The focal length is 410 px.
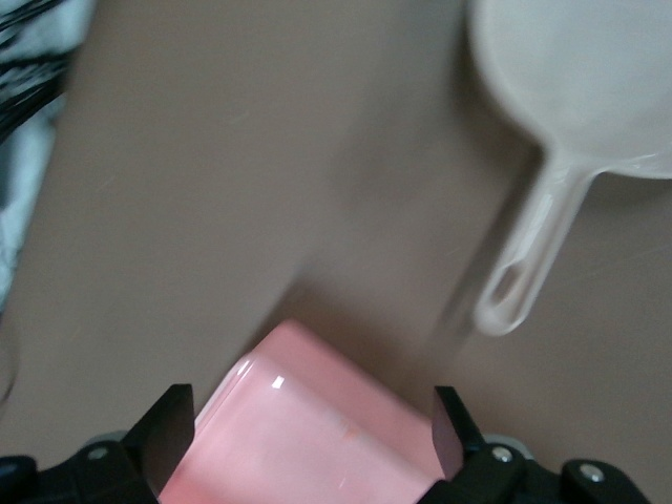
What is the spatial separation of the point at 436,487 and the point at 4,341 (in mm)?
519

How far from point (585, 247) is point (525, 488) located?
30.1 cm

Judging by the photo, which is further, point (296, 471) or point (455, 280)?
point (296, 471)

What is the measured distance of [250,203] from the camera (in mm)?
370

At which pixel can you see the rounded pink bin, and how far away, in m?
(315, 431), 0.407 m

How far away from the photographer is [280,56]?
1.115 feet

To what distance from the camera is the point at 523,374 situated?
372mm

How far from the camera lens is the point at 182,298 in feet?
1.307

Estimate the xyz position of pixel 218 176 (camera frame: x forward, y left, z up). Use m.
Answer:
(0.368, 0.109, 0.072)

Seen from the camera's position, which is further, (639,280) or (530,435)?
(530,435)

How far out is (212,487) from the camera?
43.6cm

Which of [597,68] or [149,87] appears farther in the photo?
[149,87]

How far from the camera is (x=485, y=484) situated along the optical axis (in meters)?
0.092

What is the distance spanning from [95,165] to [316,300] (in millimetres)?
244

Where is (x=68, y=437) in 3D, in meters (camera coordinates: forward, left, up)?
(0.451, 0.303, -0.202)

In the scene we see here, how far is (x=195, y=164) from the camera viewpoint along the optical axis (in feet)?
1.208

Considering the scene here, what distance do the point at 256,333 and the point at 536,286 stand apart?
10.08 inches

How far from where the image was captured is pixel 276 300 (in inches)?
15.23
